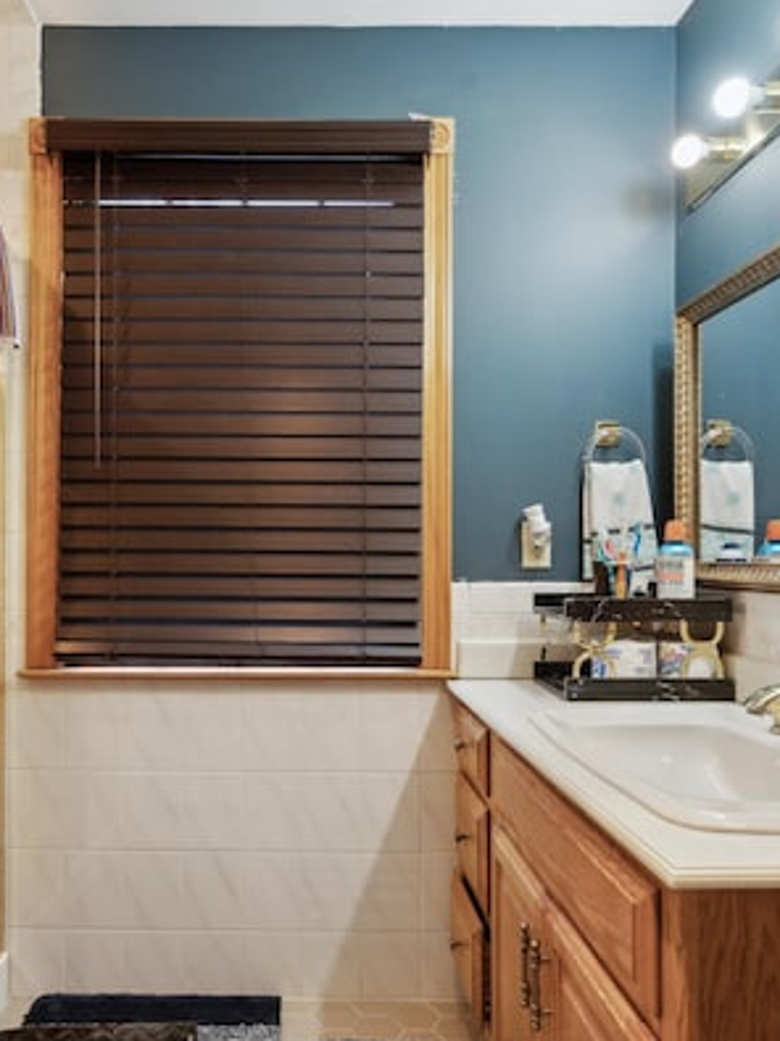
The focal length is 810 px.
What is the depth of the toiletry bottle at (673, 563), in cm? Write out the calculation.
Edges: (676, 518), (674, 599)
Physical size ≈ 19.1 cm
Size in the image = √((676 - 674)² + (599 - 518)²) = 81 px
Distance = focal length × physical size / size in the image = 810 × 19.1 / 81 = 191.0 cm
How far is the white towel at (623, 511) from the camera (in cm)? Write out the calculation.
Edges: (589, 460), (589, 577)
Physical size ≈ 31.7 cm
Size in the image = 577 - 460 = 117 px
Distance = focal length × physical size / size in the image = 810 × 31.7 / 117 = 219.5 cm
